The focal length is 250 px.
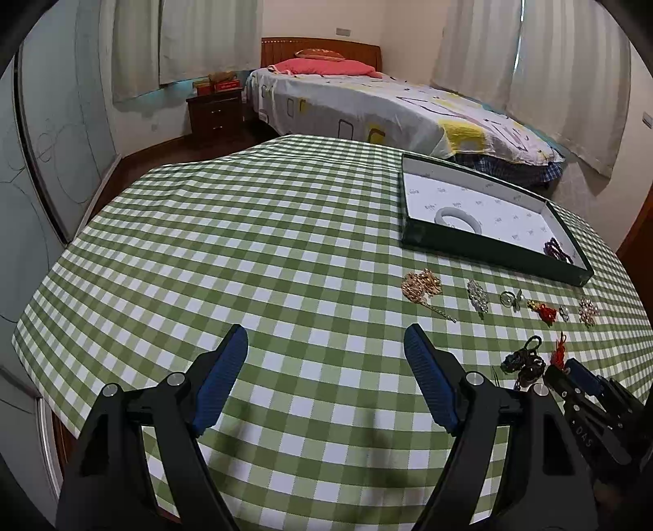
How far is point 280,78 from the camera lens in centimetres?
129.2

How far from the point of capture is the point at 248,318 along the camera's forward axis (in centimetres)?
19.9

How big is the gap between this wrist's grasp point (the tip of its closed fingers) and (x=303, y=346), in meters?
0.064

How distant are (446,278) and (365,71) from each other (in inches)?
89.95

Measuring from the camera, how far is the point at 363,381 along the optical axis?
0.546 ft

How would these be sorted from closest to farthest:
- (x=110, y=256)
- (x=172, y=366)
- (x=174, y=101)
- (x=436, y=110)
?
(x=172, y=366), (x=110, y=256), (x=436, y=110), (x=174, y=101)

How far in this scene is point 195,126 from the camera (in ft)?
5.296

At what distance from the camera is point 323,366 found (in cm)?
17.4

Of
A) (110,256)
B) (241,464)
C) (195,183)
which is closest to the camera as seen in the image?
(241,464)

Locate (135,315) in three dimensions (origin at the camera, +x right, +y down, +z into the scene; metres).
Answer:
(-0.182, 0.050, 0.184)

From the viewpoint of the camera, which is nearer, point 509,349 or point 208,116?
point 509,349

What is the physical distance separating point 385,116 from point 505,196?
0.452 metres

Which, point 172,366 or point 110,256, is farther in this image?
point 110,256

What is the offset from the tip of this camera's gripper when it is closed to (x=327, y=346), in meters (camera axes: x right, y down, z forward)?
(0.001, 0.029, 0.055)

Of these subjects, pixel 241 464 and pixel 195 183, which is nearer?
pixel 241 464

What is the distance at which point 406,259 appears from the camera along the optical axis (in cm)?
25.8

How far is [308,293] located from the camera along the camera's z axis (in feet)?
0.727

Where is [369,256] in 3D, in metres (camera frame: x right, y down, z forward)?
(0.044, -0.008, 0.258)

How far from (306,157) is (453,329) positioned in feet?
1.333

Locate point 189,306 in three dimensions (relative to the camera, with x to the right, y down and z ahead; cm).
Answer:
(-12.4, 3.8, 20.1)

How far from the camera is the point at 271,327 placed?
0.195m

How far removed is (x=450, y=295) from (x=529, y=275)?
5.81 inches

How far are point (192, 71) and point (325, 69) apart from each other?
3.697 feet

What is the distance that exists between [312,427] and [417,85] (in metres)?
2.426

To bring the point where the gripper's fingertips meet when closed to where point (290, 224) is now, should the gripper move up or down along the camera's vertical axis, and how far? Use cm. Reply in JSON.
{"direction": "up", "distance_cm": 8.0}

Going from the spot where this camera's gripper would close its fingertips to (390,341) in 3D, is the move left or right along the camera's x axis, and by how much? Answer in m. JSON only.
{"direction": "right", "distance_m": 0.052}

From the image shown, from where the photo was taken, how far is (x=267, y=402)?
0.497ft
